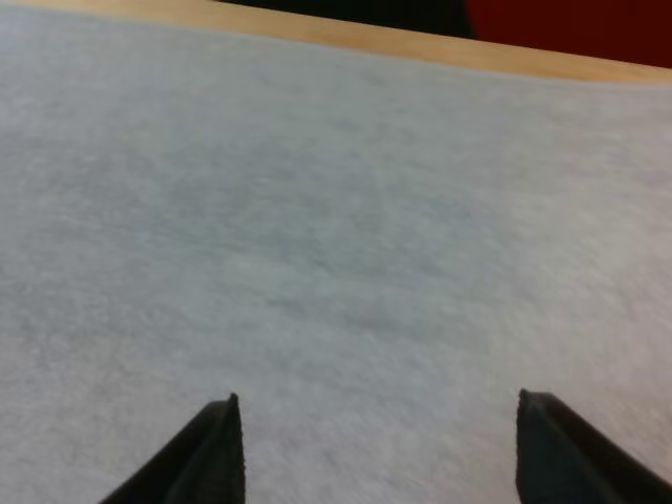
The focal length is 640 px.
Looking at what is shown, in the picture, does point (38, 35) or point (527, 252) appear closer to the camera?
point (527, 252)

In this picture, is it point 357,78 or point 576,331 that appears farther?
point 357,78

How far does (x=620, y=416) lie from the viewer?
1.229ft

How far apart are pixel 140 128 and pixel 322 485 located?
0.31m

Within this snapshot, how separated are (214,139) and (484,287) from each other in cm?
23.8

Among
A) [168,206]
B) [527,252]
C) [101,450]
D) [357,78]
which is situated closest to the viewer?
[101,450]

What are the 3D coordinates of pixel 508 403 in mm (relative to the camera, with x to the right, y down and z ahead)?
(99, 85, 385)

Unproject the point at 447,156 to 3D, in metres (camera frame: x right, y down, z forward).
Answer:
(0.077, -0.078, 0.473)

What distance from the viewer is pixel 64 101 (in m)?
0.54

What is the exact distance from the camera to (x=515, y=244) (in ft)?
1.42

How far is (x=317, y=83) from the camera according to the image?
1.702ft

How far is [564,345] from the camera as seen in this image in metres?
0.40

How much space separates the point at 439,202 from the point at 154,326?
8.45 inches

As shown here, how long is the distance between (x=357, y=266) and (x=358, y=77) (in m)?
0.17

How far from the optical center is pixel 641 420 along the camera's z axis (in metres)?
0.37

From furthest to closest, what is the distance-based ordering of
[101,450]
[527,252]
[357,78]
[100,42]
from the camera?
[100,42] → [357,78] → [527,252] → [101,450]

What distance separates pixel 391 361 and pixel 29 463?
231mm

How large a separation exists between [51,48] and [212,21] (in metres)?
0.14

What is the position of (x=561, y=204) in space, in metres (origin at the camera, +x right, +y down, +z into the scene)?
(0.151, -0.040, 0.445)

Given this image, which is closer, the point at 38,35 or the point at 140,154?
the point at 140,154

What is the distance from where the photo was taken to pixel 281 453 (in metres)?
0.38

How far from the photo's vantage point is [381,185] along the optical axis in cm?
46.7

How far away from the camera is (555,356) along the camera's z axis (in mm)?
395
